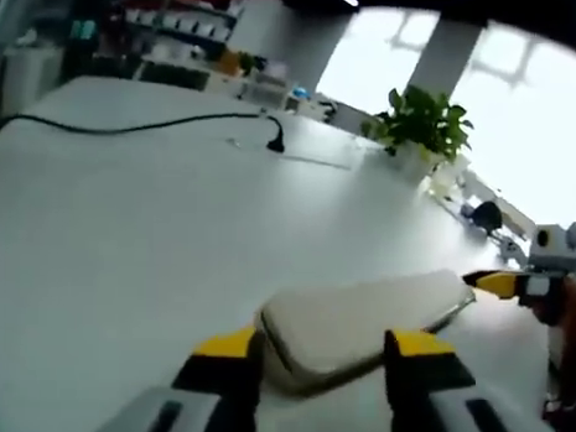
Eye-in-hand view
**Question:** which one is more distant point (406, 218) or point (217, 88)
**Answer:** Point (217, 88)

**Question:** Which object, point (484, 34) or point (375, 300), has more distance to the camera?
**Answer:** Point (484, 34)

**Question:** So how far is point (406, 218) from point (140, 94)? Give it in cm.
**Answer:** ~71.7 cm

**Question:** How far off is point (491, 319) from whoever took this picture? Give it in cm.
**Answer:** ~23.8 cm

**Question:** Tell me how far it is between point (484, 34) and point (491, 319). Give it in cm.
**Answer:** ~322.9 cm

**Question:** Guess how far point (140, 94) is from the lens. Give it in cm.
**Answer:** ~56.0 cm

